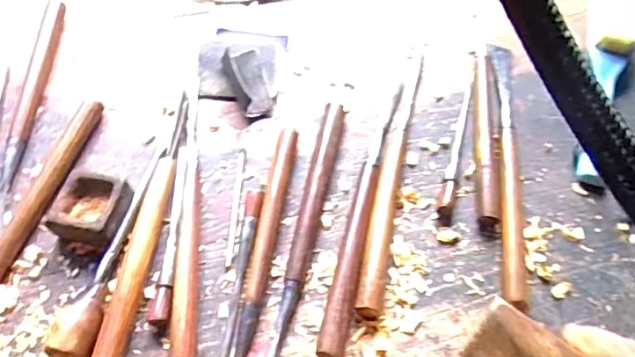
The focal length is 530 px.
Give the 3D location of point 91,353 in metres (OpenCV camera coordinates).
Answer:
(-0.143, 0.111, 0.337)

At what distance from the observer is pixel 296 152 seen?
1.460 ft

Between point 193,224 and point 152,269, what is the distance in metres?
0.043

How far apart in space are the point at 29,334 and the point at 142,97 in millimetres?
213

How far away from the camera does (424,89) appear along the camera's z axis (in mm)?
481

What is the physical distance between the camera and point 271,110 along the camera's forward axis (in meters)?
0.462

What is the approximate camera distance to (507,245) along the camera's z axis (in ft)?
1.273

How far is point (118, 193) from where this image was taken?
0.389 m

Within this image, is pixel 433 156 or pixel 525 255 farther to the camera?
pixel 433 156

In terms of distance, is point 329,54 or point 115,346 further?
point 329,54

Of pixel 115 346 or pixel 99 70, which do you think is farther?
pixel 99 70

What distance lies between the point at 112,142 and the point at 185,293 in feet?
0.520

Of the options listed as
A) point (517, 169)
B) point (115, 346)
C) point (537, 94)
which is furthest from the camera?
point (537, 94)

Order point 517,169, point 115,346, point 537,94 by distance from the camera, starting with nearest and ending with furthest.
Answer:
1. point 115,346
2. point 517,169
3. point 537,94

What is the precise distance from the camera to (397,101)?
1.551 feet

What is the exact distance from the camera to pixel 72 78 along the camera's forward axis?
1.558ft

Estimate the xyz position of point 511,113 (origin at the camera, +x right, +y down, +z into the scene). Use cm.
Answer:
(17.1, -5.7, 46.8)

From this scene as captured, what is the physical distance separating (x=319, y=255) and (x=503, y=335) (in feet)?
0.554

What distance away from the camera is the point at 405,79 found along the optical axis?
48.8 centimetres

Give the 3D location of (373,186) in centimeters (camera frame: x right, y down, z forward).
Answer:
(4.4, 0.7, 41.5)

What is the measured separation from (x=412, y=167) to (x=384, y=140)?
0.033 meters

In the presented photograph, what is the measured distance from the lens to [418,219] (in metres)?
0.412

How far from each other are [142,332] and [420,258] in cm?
20.4
